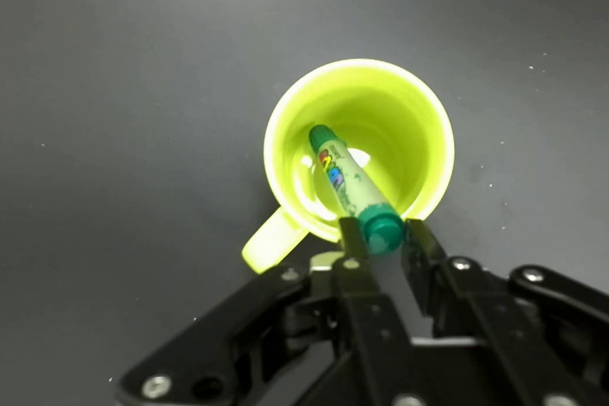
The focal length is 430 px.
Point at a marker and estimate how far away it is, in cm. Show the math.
Location: (353, 181)
Edges: (337, 198), (370, 178)
Apparent size = √((370 - 337)² + (198 - 178)²) = 39 px
Actual size ≈ 1.8 cm
Distance from the camera = focal length × actual size / apparent size = 430 × 1.8 / 39 = 19.8 cm
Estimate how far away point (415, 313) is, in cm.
28.3
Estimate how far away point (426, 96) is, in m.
0.192
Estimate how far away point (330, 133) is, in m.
0.255
